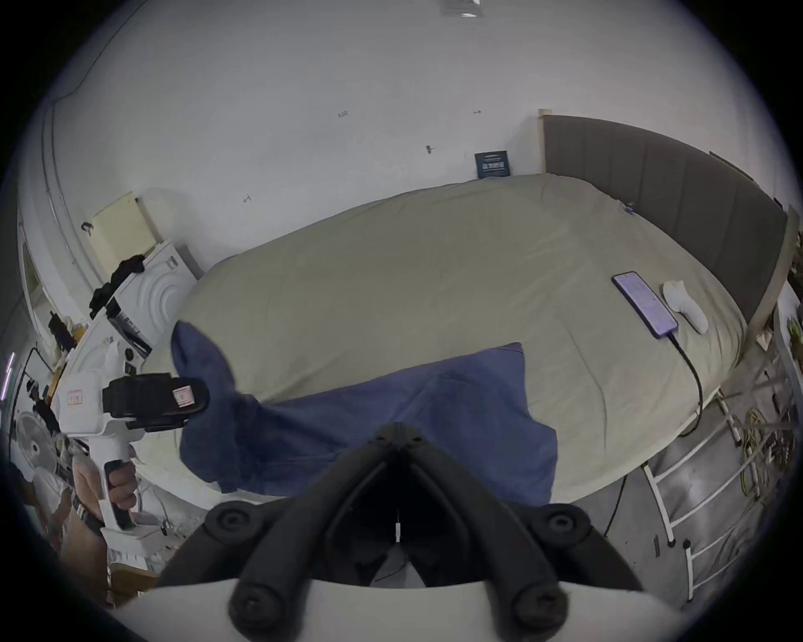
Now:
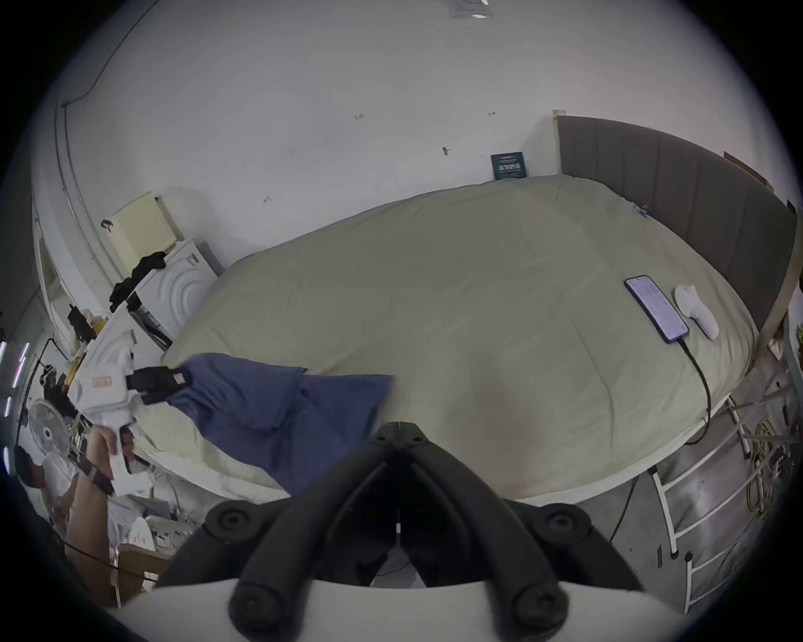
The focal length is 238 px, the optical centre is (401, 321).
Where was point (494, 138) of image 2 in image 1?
[478, 137]
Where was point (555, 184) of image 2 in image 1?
[540, 182]
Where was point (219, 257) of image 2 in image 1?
[198, 260]
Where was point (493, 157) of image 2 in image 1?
[477, 155]
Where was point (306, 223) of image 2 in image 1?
[287, 224]
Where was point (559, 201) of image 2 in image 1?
[543, 199]
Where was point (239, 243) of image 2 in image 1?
[219, 245]
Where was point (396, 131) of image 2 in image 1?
[379, 130]
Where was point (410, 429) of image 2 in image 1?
on the gripper
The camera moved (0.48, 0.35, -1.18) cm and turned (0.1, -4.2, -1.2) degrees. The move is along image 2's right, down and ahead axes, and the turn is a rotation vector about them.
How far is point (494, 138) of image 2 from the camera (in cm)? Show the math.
In image 1: (478, 137)
Lens distortion: too large to triangulate
Estimated depth ≈ 87.0 cm
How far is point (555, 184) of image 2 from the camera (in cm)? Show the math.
In image 1: (540, 182)
Lens distortion: too large to triangulate
Estimated depth ≈ 73.1 cm
